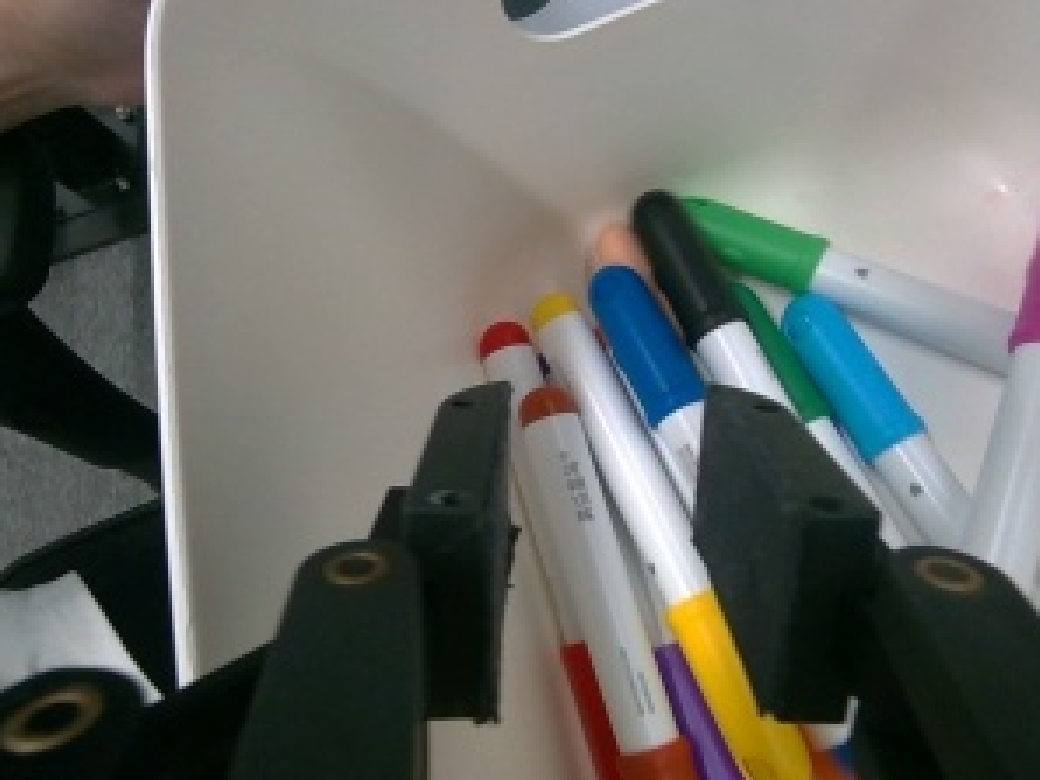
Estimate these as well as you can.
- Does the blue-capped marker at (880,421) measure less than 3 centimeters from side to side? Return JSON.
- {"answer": true}
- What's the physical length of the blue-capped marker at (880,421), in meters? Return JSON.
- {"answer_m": 0.07}
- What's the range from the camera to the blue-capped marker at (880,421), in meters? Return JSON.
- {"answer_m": 0.19}
